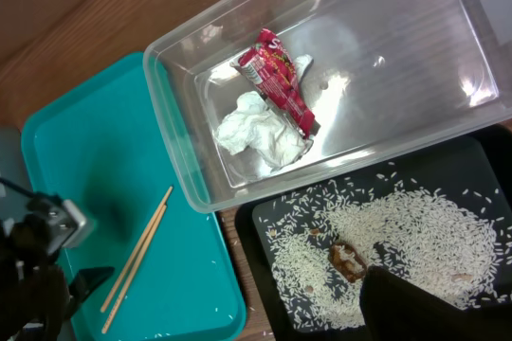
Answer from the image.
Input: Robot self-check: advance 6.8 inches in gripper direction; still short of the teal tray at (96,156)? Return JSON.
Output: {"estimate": true}
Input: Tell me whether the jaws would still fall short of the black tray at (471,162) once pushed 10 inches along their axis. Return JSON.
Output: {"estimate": false}
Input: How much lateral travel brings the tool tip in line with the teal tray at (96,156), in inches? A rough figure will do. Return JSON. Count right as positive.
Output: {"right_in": -7}
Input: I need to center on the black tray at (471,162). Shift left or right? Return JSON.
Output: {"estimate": "right"}
